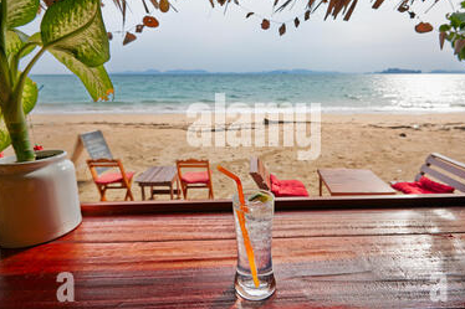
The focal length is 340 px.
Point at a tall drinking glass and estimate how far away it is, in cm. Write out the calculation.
Position in the image: (254, 245)
Opposite edges: (254, 190), (254, 299)
Apparent span = 299 - 190 = 109 px
Actual span ≈ 16.2 cm
Depth = focal length × actual span / apparent span = 340 × 16.2 / 109 = 50.5 cm
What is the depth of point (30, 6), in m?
0.587
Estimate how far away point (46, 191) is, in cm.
57.5
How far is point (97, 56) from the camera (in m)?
0.593
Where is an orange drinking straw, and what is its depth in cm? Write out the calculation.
Position in the image: (243, 223)
Opposite edges: (230, 171), (257, 287)
Apparent span = √((257 - 230)² + (287 - 171)²) = 119 px
Actual span ≈ 17.4 cm
Depth = focal length × actual span / apparent span = 340 × 17.4 / 119 = 49.7 cm
